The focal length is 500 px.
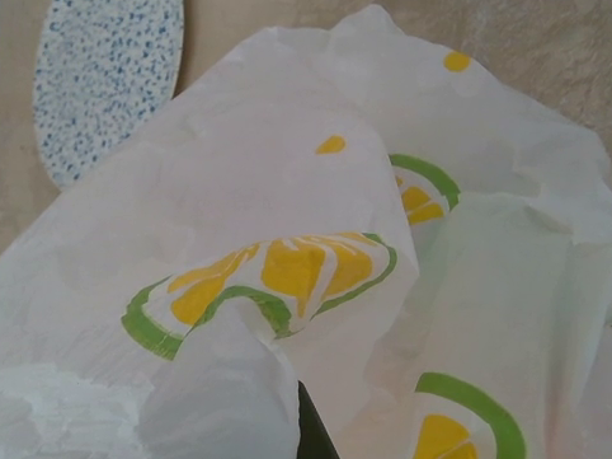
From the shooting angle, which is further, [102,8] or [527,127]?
[102,8]

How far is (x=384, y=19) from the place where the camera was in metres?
0.281

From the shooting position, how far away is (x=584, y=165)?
0.725ft

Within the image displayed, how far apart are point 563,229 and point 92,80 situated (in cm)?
43.5

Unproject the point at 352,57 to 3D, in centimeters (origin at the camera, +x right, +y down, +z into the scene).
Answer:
(2.4, -9.1, 27.0)

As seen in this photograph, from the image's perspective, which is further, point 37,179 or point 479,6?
point 37,179

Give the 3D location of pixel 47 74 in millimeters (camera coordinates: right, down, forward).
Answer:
(-281, -169, 526)

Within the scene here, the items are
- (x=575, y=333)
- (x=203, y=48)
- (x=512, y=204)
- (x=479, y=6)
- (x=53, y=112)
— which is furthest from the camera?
(x=53, y=112)

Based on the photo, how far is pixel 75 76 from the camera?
0.493 meters

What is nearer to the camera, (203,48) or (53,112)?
(203,48)

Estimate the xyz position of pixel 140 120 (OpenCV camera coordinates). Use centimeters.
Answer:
(-14.2, -9.4, 42.1)

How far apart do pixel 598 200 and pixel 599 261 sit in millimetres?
29

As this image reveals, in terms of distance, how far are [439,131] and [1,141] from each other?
0.582 meters

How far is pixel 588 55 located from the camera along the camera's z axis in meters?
0.232

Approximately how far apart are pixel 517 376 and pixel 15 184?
1.929 ft

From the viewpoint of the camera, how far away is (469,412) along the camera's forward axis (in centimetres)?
19.7

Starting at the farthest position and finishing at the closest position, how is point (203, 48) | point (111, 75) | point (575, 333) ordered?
point (111, 75)
point (203, 48)
point (575, 333)

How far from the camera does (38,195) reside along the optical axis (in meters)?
0.543

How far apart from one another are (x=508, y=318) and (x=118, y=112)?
372mm

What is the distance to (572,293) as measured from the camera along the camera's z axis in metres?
0.200

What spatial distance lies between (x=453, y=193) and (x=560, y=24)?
92 millimetres

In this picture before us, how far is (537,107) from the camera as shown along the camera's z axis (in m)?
0.240

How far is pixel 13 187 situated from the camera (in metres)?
0.583
